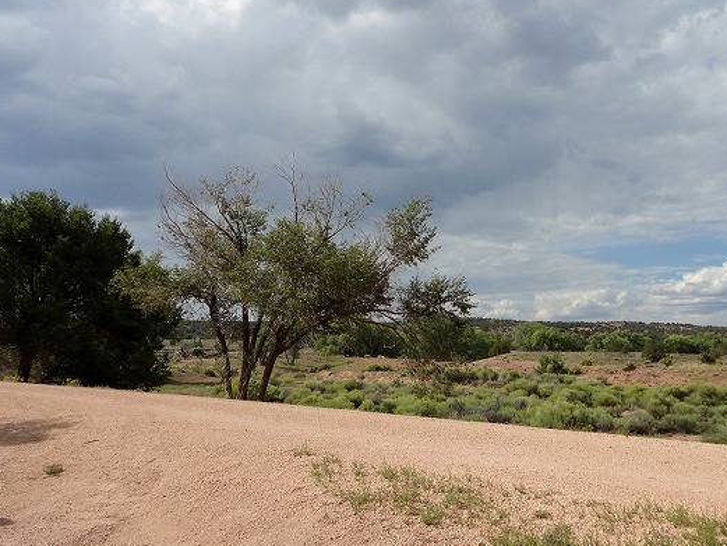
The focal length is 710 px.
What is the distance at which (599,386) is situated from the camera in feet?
107

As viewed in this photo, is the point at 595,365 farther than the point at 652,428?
Yes

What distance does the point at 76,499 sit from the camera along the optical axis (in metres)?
9.68

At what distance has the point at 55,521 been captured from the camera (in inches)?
345

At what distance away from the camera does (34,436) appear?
1370cm

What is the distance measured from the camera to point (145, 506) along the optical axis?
9202mm

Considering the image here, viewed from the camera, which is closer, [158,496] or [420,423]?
[158,496]

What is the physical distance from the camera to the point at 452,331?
2080cm

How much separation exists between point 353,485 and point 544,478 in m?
2.61

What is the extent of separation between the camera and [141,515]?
8828 millimetres

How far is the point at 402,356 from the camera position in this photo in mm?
21446

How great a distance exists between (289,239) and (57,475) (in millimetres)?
10209

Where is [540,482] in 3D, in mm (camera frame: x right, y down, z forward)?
(2334, 2758, 9172)

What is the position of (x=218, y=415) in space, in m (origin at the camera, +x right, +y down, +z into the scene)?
(-3.08, 3.05, 15.51)

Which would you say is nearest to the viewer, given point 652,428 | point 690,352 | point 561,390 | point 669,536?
point 669,536

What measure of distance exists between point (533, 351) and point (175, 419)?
60.8m

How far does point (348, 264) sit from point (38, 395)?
862 cm

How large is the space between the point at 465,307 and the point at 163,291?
9.15 metres

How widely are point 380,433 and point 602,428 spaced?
7.91 metres

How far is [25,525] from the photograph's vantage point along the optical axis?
8.67 metres

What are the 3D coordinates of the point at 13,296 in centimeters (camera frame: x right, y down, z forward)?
(-1400, 98, 2998)

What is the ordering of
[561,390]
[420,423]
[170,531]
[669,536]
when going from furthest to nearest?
[561,390] > [420,423] > [170,531] > [669,536]

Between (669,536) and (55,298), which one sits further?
(55,298)
